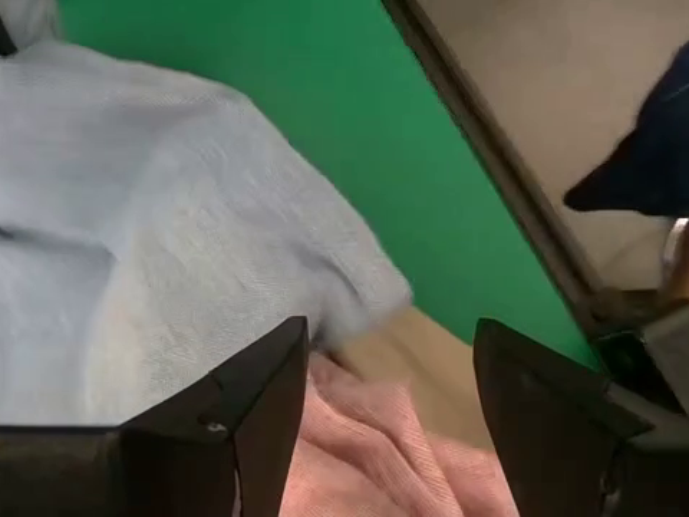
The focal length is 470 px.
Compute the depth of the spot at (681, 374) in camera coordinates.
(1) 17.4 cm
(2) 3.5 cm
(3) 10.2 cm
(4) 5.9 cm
(1) 17.4 cm
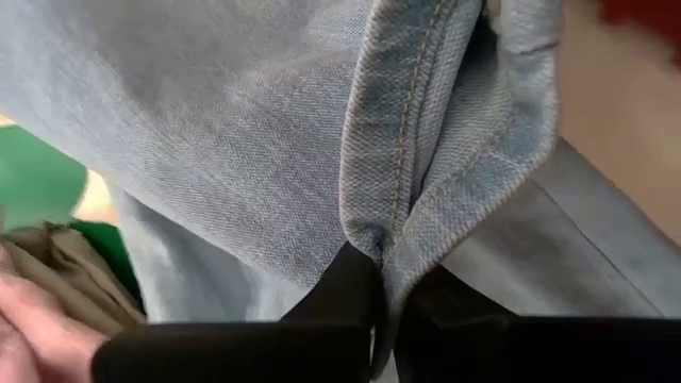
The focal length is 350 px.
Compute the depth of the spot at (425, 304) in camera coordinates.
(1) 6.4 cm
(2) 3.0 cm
(1) 6.4 cm
